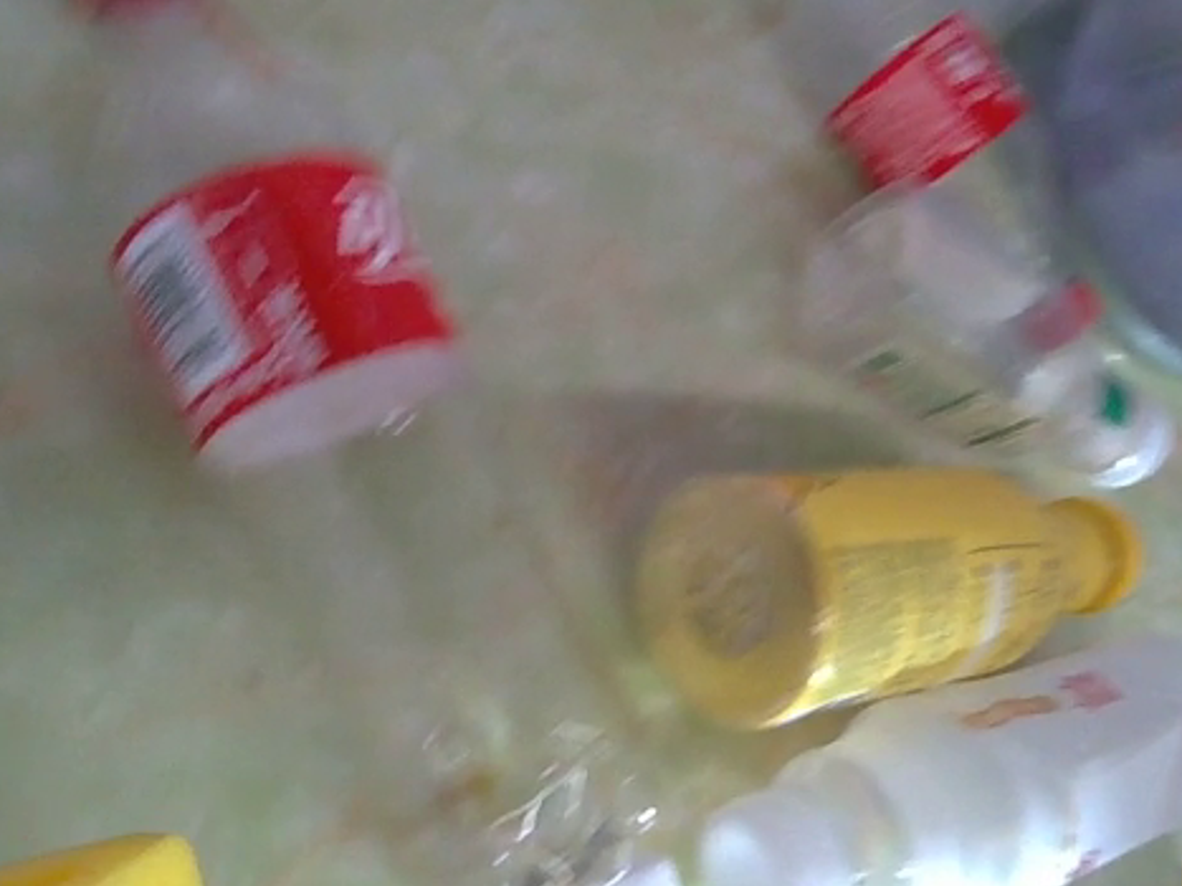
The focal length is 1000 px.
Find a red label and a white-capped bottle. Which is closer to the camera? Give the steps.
Red label: pixel (942, 99), depth ≈ 36.1 cm
White-capped bottle: pixel (965, 801), depth ≈ 25.3 cm
Depths: 25.3 < 36.1
Closer to the camera: white-capped bottle
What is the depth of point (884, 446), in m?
0.371
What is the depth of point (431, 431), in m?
0.270
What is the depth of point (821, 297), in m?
0.361
